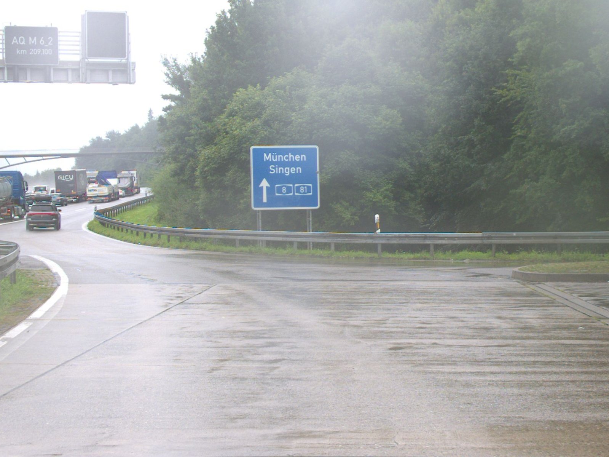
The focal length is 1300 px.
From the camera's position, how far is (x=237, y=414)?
9.28 m

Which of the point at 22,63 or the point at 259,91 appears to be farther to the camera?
the point at 259,91

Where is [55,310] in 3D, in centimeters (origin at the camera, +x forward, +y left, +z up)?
(1795, 343, -112)

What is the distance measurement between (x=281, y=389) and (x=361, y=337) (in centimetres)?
425

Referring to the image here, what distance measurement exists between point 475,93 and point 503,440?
175 ft

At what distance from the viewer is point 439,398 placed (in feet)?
33.1

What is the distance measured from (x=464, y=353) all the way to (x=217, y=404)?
399 cm

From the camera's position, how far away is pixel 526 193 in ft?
189

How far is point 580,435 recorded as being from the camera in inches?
335

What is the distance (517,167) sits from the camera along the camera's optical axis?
58.1m

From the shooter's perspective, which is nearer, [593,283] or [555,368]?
[555,368]

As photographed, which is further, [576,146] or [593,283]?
[576,146]

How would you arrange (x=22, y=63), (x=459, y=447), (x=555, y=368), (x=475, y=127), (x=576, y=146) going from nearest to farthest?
1. (x=459, y=447)
2. (x=555, y=368)
3. (x=22, y=63)
4. (x=576, y=146)
5. (x=475, y=127)

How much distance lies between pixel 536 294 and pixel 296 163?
25963 mm

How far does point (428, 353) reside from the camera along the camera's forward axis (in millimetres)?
13070

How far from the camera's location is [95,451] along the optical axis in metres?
7.94

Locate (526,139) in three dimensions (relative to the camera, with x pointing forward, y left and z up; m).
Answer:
(56.89, -9.69, 3.87)

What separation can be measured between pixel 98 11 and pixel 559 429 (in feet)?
120

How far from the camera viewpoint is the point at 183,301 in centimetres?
1976

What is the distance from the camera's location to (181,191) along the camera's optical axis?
77035 millimetres

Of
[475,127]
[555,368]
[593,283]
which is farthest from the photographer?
[475,127]

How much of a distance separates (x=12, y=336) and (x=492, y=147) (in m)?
47.2

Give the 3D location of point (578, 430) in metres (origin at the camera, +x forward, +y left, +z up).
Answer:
(8.72, -1.83, -1.34)
